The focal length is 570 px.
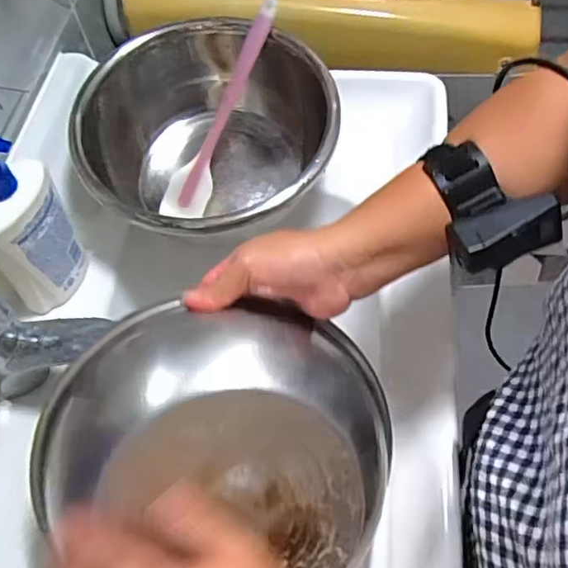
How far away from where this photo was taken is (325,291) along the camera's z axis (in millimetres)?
386

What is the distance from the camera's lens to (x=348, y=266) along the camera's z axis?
1.241 ft

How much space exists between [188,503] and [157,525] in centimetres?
2.1

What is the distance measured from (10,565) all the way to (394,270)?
41.7cm

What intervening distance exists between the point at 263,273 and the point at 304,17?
0.468m

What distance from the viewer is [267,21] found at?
0.624 meters

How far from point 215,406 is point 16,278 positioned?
0.996 ft

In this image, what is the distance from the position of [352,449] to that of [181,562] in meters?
0.124

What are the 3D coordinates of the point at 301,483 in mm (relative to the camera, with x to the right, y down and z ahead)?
(12, 130, 366)

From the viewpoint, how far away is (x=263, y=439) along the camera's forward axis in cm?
35.6

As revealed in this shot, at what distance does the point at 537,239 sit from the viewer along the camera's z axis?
348 millimetres

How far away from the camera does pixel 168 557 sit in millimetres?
335

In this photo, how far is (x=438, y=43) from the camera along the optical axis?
728 mm

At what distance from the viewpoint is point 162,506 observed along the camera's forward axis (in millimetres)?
341

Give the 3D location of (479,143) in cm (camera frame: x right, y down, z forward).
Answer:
(13.0, -9.2, 37.3)

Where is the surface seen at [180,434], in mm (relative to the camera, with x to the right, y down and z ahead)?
(-62, 93, 346)

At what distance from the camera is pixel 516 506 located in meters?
0.292
